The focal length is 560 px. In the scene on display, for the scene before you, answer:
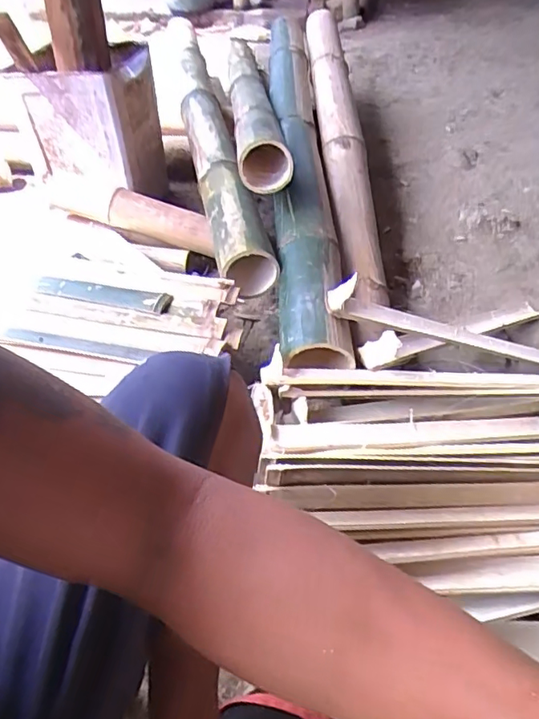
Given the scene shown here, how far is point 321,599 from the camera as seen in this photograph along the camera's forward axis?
0.806 feet

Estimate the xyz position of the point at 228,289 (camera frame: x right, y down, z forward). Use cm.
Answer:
(-6.4, -11.1, 88.9)

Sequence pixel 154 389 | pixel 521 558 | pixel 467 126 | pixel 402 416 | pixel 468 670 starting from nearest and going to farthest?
pixel 468 670, pixel 154 389, pixel 521 558, pixel 402 416, pixel 467 126

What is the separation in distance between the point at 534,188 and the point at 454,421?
968mm

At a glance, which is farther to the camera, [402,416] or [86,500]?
[402,416]

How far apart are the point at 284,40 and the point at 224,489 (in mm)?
1840

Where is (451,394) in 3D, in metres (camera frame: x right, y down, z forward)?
(0.270, 0.052, 0.829)

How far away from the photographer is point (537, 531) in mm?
698

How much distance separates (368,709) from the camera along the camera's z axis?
235 millimetres

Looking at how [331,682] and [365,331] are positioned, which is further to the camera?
[365,331]

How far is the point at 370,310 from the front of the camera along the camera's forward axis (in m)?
0.832

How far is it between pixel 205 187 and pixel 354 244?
32.6 cm

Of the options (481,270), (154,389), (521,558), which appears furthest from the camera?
(481,270)

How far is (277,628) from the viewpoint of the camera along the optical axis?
0.246 metres

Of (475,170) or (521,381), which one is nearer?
(521,381)

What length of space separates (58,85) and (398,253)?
795mm

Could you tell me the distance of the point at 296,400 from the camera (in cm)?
79.9

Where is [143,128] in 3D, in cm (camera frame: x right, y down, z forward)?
(-29.8, -54.5, 132.4)

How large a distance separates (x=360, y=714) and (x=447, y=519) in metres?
0.509

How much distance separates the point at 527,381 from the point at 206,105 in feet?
3.416

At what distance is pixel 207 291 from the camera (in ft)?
2.987

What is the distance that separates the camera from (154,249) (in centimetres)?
123.0

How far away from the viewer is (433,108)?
7.152 feet
